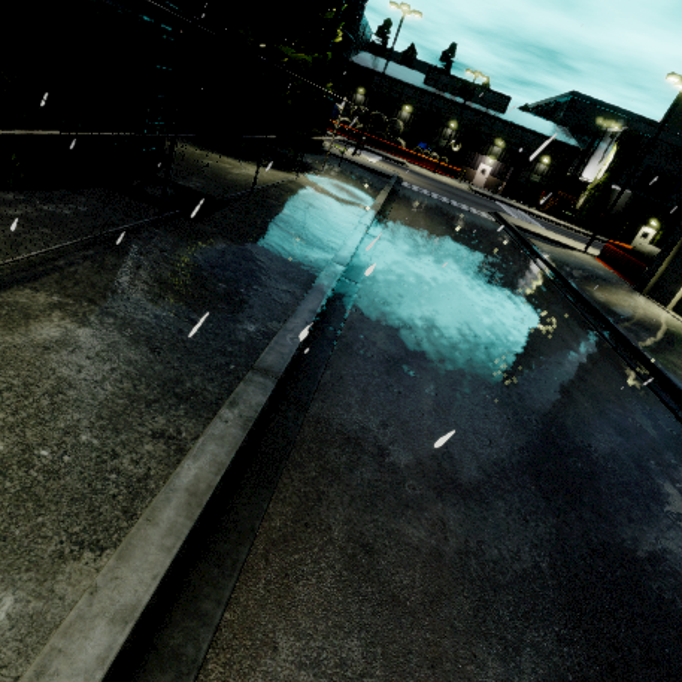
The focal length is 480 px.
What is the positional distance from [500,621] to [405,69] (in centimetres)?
7603

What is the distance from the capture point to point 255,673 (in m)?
2.64

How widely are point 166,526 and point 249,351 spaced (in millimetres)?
3468

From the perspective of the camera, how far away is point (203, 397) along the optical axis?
5.00 meters

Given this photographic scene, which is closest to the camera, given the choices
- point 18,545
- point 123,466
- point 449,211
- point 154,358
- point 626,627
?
point 18,545

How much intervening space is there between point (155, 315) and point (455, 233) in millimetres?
17268

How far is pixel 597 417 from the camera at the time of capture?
26.6 feet

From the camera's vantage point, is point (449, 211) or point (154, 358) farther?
point (449, 211)

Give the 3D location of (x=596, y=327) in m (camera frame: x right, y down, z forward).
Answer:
(7.06, -0.34, 13.90)

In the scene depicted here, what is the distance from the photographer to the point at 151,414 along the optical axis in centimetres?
446

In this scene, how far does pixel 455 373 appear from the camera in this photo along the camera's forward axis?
24.9ft

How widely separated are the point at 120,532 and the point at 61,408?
51.9 inches

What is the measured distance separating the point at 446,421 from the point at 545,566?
2.08 meters

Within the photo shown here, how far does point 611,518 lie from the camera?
5.52 meters

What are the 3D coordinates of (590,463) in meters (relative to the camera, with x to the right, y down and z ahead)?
(3.30, 1.65, 6.54)

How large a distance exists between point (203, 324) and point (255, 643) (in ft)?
14.0

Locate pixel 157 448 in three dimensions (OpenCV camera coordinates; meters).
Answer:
(-1.65, 0.96, 4.12)

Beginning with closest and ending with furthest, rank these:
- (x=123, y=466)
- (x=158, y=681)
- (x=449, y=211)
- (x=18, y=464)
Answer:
(x=158, y=681), (x=18, y=464), (x=123, y=466), (x=449, y=211)

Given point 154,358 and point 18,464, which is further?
point 154,358

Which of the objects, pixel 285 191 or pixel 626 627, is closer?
pixel 626 627

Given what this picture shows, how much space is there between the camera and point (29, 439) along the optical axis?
3.54 metres

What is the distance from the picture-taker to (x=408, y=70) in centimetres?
6806

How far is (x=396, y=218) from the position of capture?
18.9 meters
